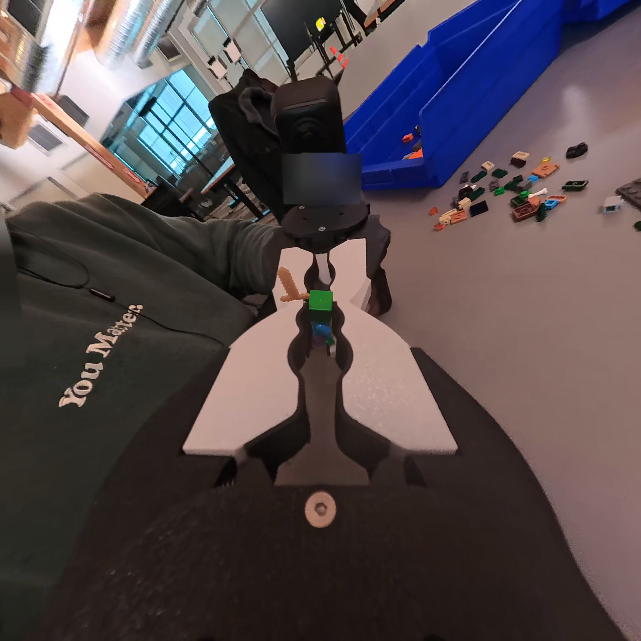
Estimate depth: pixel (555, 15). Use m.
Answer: 0.342 m
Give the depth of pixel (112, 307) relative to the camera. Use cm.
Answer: 27.0 cm
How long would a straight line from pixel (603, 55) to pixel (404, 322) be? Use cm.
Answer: 41.2 cm
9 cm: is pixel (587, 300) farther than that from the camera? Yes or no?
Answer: yes
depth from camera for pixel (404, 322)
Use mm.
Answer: 275 mm
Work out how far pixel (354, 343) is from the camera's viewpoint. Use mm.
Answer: 97 mm
